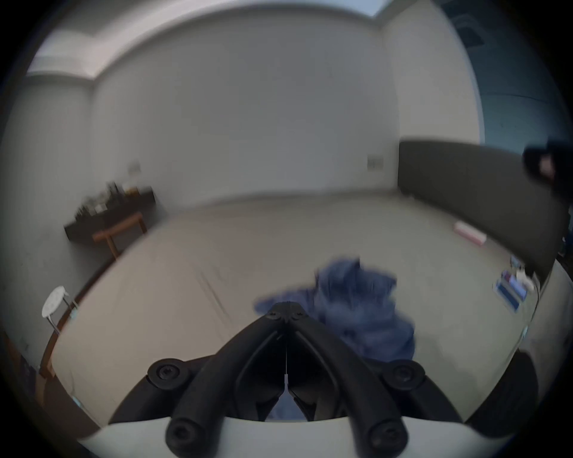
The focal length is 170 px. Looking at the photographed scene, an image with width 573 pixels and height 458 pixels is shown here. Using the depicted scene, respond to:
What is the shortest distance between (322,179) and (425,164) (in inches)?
33.89

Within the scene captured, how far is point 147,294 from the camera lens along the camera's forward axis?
402 mm

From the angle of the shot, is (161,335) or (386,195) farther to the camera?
(386,195)

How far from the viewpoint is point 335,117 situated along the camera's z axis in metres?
1.13

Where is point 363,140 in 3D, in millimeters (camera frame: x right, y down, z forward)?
(650, -757, 1213)

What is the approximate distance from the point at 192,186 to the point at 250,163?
533 millimetres

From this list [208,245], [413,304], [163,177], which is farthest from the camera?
[163,177]

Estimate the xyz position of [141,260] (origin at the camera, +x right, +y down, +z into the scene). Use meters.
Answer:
(-0.669, 0.142, 0.582)

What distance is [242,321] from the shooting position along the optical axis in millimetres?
347

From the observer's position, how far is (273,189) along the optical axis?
1.33 m

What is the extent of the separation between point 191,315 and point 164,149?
4.569ft

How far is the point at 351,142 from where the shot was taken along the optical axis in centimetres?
121.7

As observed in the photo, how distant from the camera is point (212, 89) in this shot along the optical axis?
3.092 ft

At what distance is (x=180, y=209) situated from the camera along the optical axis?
1.31 meters

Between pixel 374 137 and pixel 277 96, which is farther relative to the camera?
pixel 374 137

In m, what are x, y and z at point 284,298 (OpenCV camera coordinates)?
(-0.005, 0.166, 0.385)

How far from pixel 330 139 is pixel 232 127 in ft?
2.54

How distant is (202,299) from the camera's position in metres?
0.41

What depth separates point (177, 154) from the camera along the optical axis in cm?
112.0

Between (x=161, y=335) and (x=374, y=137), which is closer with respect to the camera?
(x=161, y=335)

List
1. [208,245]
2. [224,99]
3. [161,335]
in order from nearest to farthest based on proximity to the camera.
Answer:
[161,335] < [208,245] < [224,99]

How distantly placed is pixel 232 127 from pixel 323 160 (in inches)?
29.80

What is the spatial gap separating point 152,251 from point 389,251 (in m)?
1.05
